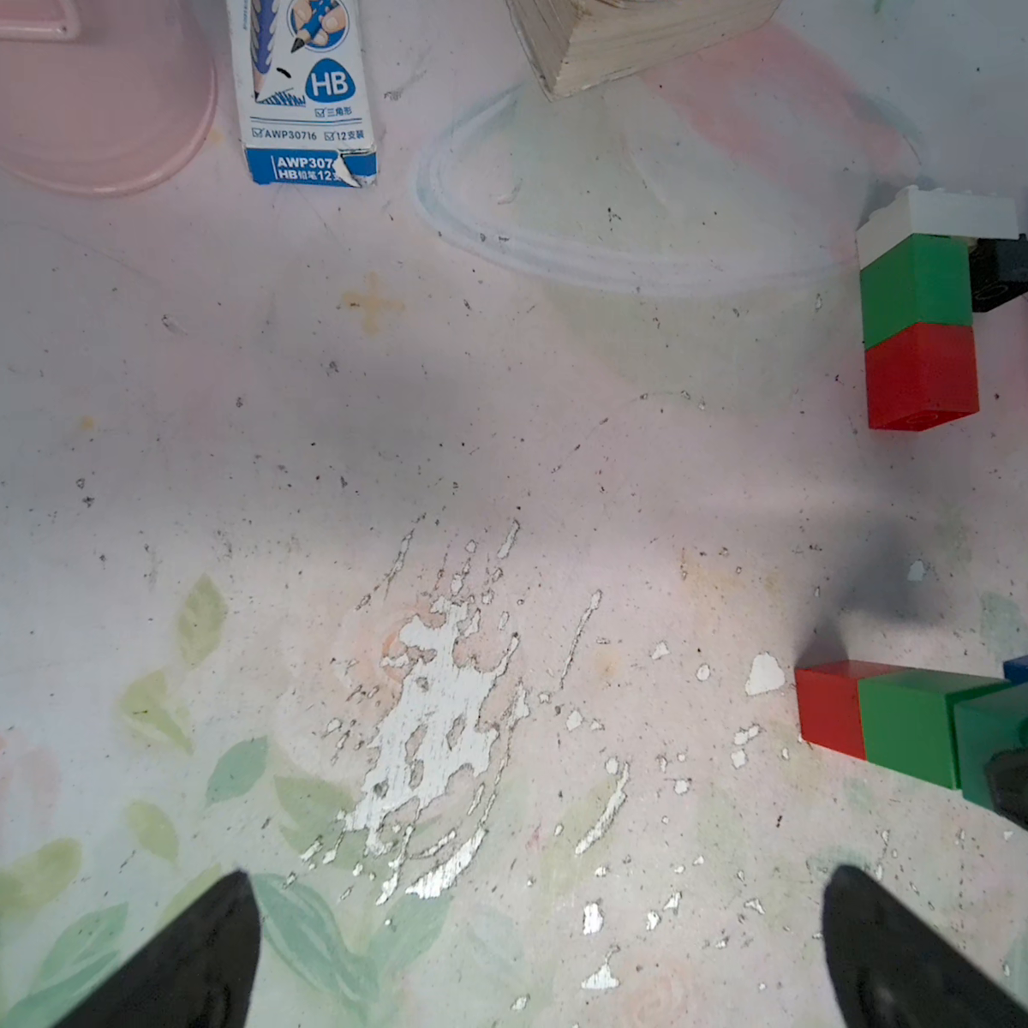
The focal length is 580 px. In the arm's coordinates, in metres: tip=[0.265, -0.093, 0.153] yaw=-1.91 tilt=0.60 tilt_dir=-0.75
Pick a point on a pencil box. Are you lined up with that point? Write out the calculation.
Pencil box: pixel (305, 90)
Going straight down, the gripper lands at: (446, 712)
Error right in the picture ≈ -0.058 m
Error up in the picture ≈ 0.224 m
Picture right, in the arm's axes = (cos(yaw), sin(yaw)) = (cos(-1.91), sin(-1.91)) = (-0.333, -0.943)
Picture up, in the arm's axes = (-sin(yaw), cos(yaw)) = (0.943, -0.333)
Move = error right × picture right + error up × picture up = -0.058 × (-0.333, -0.943) + 0.224 × (0.943, -0.333) = (0.231, -0.020) m
New position = tip + move = (0.265, -0.093) + (0.231, -0.020) = (0.496, -0.113) m
Length of the move = √(0.231² + (-0.020)²) = 0.232 m
Lined up (within 0.02 m)? 0.232 ≥ 0.02, so no
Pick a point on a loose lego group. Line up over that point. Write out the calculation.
Loose lego group: pixel (919, 331)
Going straight down, the gripper lands at: (446, 712)
Error right in the picture ≈ 0.209 m
Error up in the picture ≈ 0.156 m
Picture right, in the arm's axes = (cos(yaw), sin(yaw)) = (cos(-1.91), sin(-1.91)) = (-0.333, -0.943)
Picture up, in the arm's axes = (-sin(yaw), cos(yaw)) = (0.943, -0.333)
Move = error right × picture right + error up × picture up = 0.209 × (-0.333, -0.943) + 0.156 × (0.943, -0.333) = (0.078, -0.249) m
New position = tip + move = (0.265, -0.093) + (0.078, -0.249) = (0.343, -0.342) m
Length of the move = √(0.078² + (-0.249)²) = 0.261 m
Lined up already (within 0.02 m)? 0.261 ≥ 0.02, so no
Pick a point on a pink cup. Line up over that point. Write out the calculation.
Pink cup: pixel (92, 106)
Going straight down, the gripper lands at: (446, 712)
Error right in the picture ≈ -0.116 m
Error up in the picture ≈ 0.187 m
Picture right, in the arm's axes = (cos(yaw), sin(yaw)) = (cos(-1.91), sin(-1.91)) = (-0.333, -0.943)
Picture up, in the arm's axes = (-sin(yaw), cos(yaw)) = (0.943, -0.333)
Move = error right × picture right + error up × picture up = -0.116 × (-0.333, -0.943) + 0.187 × (0.943, -0.333) = (0.215, 0.047) m
New position = tip + move = (0.265, -0.093) + (0.215, 0.047) = (0.480, -0.046) m
Length of the move = √(0.215² + 0.047²) = 0.220 m
Lined up already (within 0.02 m)? 0.220 ≥ 0.02, so no
